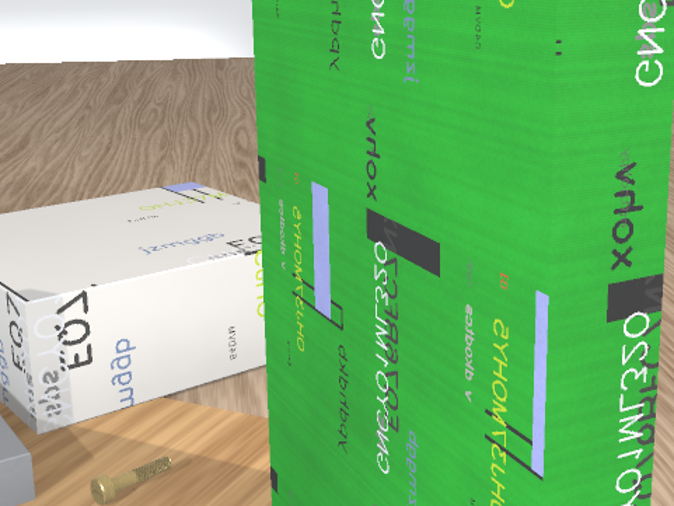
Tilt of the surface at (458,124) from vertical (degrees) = 0
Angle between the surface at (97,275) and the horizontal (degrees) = 0
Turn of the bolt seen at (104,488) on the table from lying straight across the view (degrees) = 43
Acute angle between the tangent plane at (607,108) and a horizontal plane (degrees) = 90
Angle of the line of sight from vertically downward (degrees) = 73
